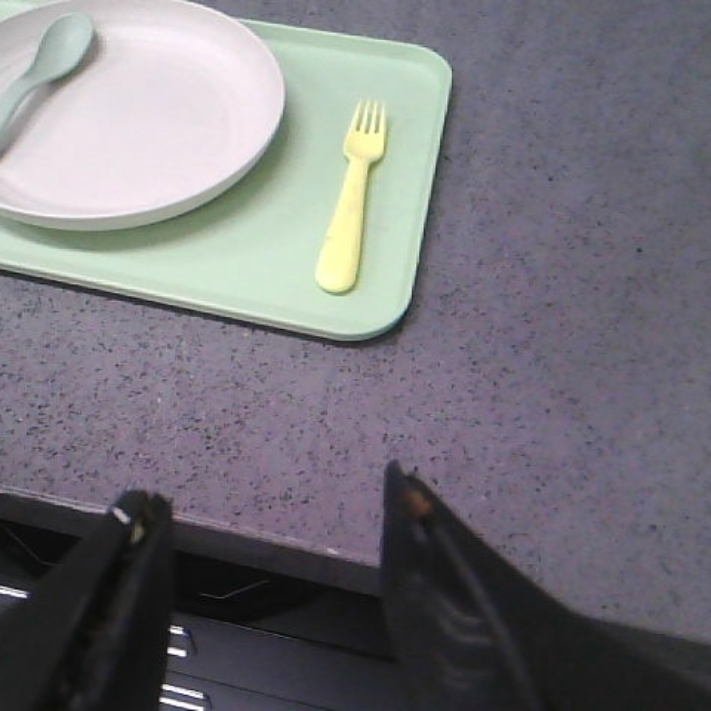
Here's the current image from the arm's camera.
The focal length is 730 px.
need to line up on the fork, how much each way
Answer:
60 mm right and 22 mm up, roughly.
How far off is the fork from whoever took this picture?
Answer:
I'd estimate 463 mm.
